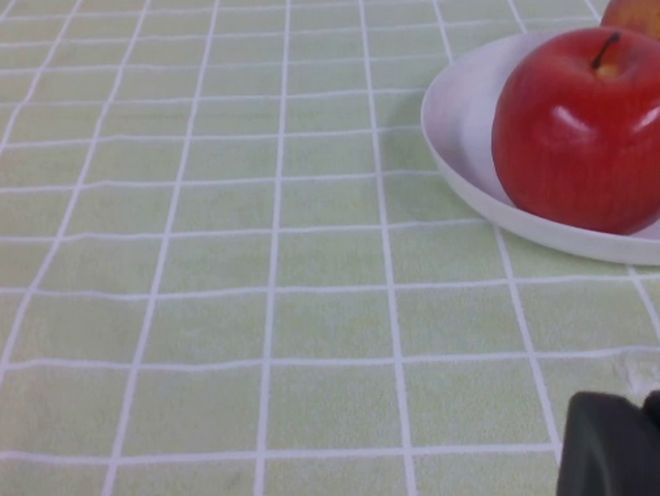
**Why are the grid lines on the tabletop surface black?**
They aren't black; they're white.

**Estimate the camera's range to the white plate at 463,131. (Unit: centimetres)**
I'd say 39.8 cm.

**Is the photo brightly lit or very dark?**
Brightly lit

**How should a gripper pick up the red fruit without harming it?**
Close gently around its sides with light, even pressure so that it doesn't bruise.

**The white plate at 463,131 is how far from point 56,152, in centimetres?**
Close to 20.7 cm.

